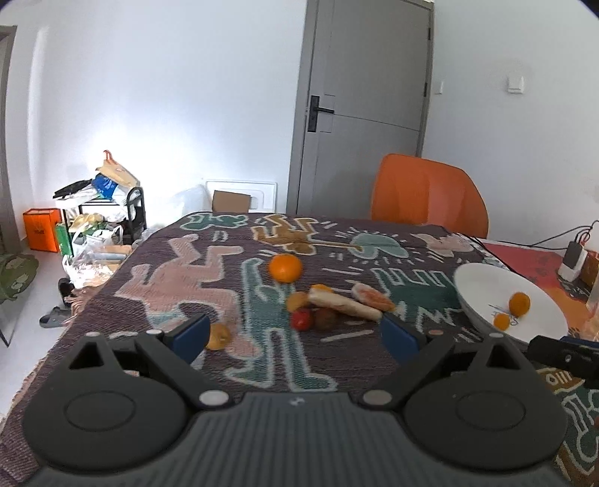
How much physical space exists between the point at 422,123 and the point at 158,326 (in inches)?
76.16

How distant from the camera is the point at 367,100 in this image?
155.3 cm

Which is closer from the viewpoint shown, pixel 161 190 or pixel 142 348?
pixel 142 348

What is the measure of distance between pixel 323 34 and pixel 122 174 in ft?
5.127

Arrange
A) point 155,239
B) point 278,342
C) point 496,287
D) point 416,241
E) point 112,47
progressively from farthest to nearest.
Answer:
point 112,47
point 416,241
point 155,239
point 496,287
point 278,342

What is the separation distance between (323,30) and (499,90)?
1097 millimetres

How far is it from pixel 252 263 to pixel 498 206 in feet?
3.890

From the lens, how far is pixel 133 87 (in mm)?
1370

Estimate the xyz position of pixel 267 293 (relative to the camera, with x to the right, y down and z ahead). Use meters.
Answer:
(-0.035, 0.052, 0.333)

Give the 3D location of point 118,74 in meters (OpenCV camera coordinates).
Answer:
(-1.199, -1.185, 1.308)

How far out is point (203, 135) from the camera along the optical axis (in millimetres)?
1577

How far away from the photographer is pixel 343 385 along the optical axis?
22.2 centimetres

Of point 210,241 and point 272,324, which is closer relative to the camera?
point 272,324

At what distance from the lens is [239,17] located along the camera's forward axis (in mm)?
1253

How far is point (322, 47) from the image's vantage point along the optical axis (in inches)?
54.48

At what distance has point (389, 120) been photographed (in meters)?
1.616

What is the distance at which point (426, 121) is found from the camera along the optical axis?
5.264ft

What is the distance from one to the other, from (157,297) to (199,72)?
165.7 centimetres

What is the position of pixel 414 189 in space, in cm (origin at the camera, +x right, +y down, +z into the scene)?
(39.6, -20.5, 86.0)

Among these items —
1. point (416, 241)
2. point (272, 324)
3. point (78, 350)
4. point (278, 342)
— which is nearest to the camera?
point (78, 350)

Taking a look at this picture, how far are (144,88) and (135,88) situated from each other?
0.073 m

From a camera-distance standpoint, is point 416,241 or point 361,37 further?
point 361,37

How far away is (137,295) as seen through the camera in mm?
292
